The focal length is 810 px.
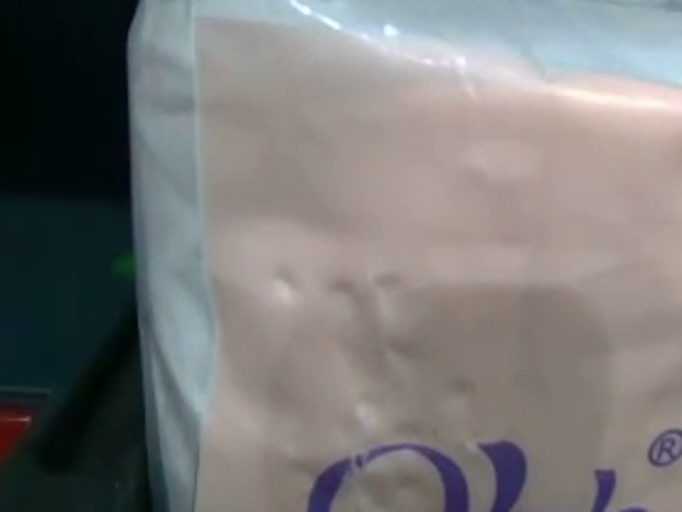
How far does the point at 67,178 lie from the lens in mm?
489

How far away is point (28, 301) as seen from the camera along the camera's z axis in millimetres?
442

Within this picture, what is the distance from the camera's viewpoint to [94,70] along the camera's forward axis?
45.0cm

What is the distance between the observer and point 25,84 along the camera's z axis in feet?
1.491

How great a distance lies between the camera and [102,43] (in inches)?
17.29

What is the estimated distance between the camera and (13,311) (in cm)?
43.8

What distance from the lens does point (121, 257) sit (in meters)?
0.463

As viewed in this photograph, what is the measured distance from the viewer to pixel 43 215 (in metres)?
0.480
